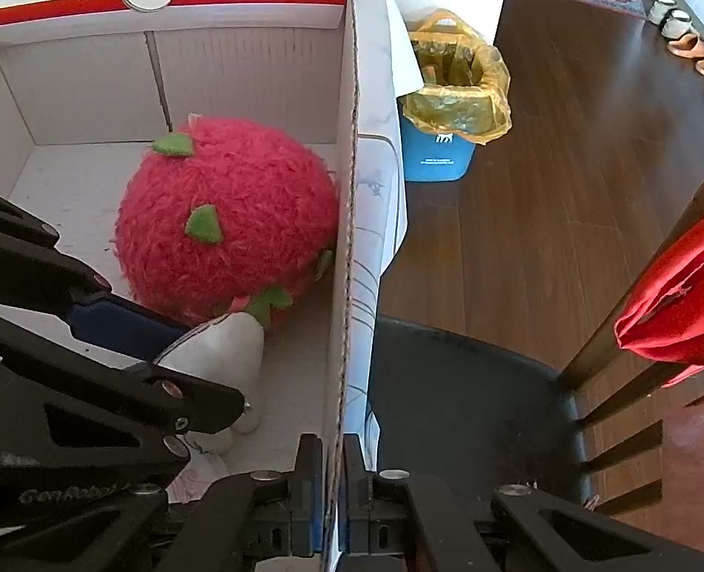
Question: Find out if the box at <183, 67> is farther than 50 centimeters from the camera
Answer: No

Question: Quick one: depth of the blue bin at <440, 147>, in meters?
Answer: ~1.202 meters

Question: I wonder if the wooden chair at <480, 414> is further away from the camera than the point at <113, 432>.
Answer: Yes

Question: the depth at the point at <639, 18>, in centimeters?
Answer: ~197.5 centimeters

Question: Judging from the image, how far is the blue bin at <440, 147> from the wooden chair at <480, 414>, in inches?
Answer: ~29.8 inches

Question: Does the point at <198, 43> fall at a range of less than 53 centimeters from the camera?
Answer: Yes

